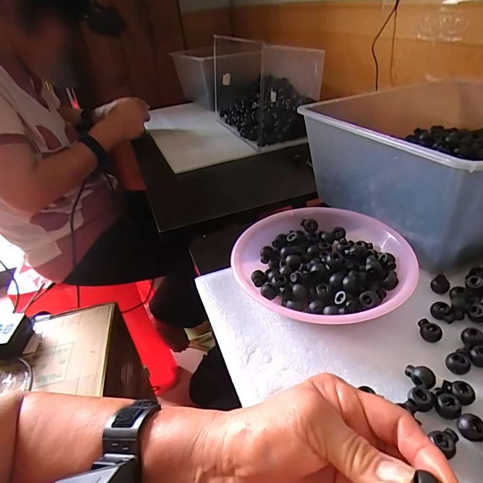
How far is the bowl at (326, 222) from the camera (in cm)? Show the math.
Opposite edges: (230, 265), (419, 266)
Actual span ≈ 21.6 cm
Apparent span = sqrt((419 - 230)^2 + (266 - 265)^2) = 189 px
Focal length ≈ 340 px
Distance = focal length * actual span / apparent span = 340 * 21.6 / 189 = 38.9 cm
